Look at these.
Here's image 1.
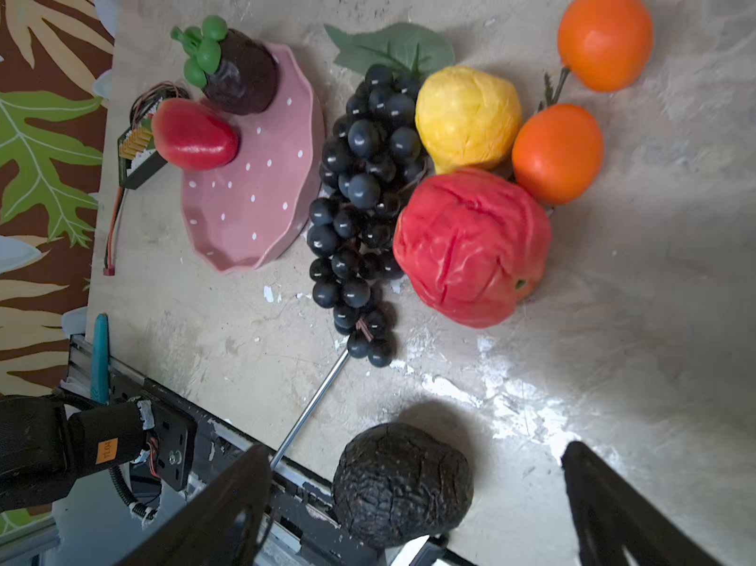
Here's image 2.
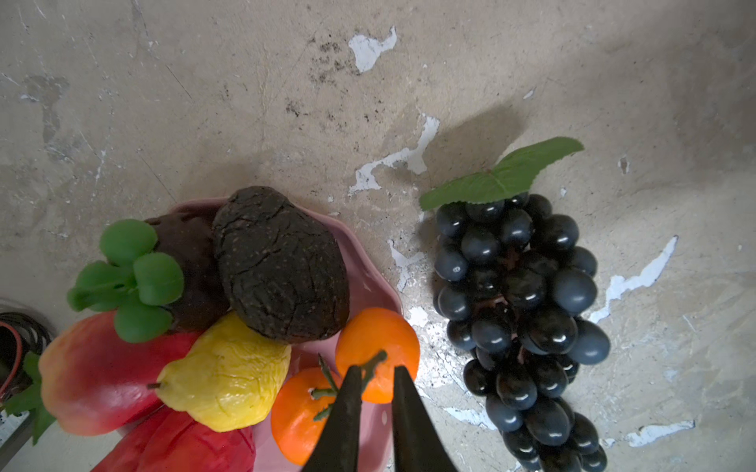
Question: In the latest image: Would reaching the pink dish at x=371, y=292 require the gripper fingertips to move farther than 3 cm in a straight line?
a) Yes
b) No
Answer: a

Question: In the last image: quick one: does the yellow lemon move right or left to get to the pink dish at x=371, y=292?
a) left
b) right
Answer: b

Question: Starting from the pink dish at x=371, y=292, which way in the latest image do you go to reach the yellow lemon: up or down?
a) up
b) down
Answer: b

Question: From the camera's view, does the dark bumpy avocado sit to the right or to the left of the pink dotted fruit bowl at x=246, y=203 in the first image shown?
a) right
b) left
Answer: a

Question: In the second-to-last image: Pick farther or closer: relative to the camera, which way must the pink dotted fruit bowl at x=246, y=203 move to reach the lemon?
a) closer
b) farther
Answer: a

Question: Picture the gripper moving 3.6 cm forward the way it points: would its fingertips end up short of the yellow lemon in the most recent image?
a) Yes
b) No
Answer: b

